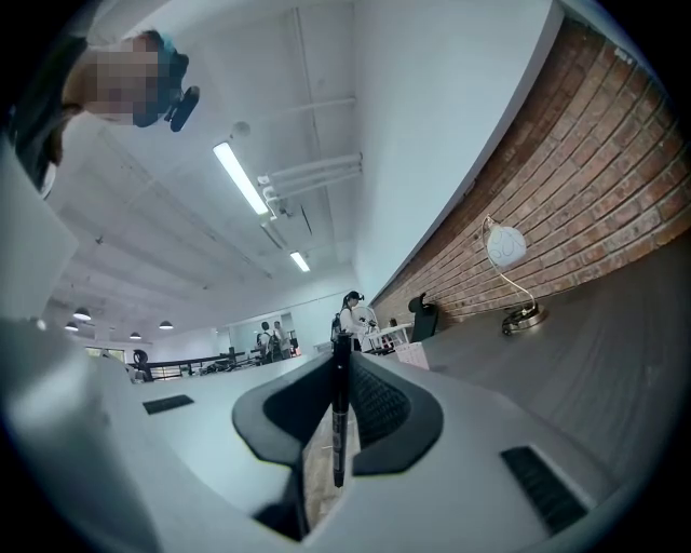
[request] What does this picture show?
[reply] A fisheye view from a gripper holding a dark pen-like object between its black jaws, in a bright room with a brick wall.
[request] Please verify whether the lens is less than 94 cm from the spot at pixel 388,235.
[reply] No
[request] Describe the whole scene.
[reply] A gripper with black jaws holds a dark, pen-like object upright in a large white-ceilinged room with strip lights. On the right, a lamp with a round white shade stands on a grey surface by a red brick wall. A person with a blurred face leans in at the upper left, and a few other people stand in the background.
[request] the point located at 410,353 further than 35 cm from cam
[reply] Yes
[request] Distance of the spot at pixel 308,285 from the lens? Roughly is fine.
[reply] Around 554 cm
